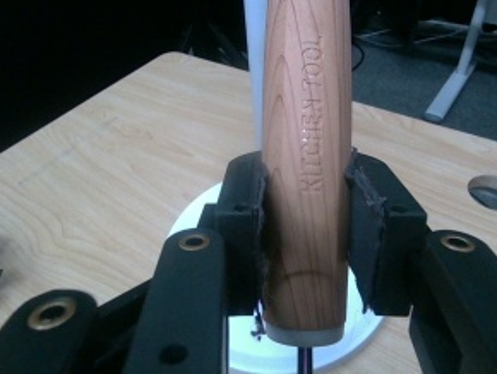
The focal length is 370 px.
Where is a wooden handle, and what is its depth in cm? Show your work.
Pixel: (305, 105)
Edge pixels: (263, 154), (348, 154)
Size in the image = 348 - 263 = 85 px
Actual size: about 2.2 cm
Distance from the camera = focal length * actual size / size in the image = 370 * 2.2 / 85 = 9.6 cm
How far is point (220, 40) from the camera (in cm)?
154.3
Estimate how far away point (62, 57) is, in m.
1.294
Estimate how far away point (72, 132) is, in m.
0.513
